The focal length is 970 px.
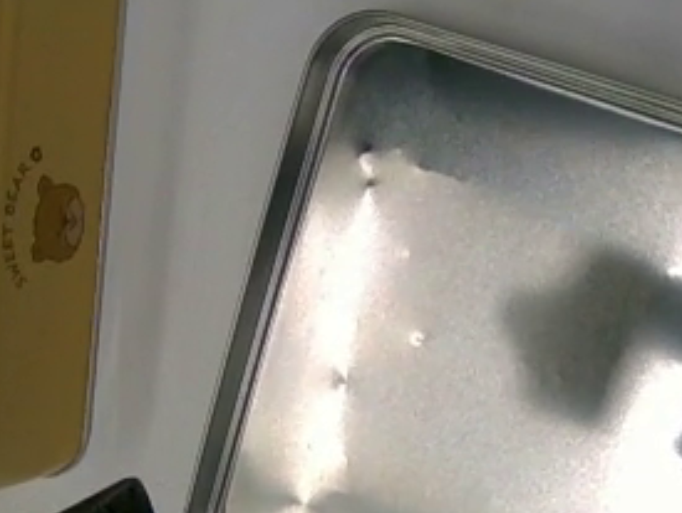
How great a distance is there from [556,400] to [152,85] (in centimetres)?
16.1

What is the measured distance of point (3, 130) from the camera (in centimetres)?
29.1

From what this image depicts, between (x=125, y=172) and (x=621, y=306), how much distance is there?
0.545 feet

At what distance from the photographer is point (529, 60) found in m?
0.267

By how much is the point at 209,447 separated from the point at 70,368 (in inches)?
2.12

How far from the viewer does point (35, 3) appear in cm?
29.5

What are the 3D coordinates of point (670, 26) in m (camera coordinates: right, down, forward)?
(0.085, -0.059, 0.250)

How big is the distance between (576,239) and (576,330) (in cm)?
2.5

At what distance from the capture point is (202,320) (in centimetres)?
31.8

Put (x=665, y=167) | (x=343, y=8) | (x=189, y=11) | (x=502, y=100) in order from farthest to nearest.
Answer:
1. (x=189, y=11)
2. (x=343, y=8)
3. (x=502, y=100)
4. (x=665, y=167)

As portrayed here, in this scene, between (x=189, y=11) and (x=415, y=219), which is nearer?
(x=415, y=219)

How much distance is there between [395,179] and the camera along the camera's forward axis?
286mm

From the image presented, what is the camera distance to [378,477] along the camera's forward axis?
29.1 cm

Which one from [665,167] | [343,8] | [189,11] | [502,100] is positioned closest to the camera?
[665,167]

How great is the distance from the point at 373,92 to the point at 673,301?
104 millimetres

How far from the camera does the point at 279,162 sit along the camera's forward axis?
0.995 ft

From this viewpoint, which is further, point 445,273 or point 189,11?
point 189,11

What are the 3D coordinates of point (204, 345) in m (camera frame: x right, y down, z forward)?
(-0.043, 0.029, 0.318)

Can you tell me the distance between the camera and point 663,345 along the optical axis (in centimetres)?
25.1

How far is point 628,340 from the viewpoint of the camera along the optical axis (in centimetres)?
25.5

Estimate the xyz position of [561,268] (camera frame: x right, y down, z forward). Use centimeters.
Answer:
(6.1, 0.3, 26.4)

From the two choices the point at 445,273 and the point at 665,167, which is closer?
the point at 665,167

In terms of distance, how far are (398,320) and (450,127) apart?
57 mm
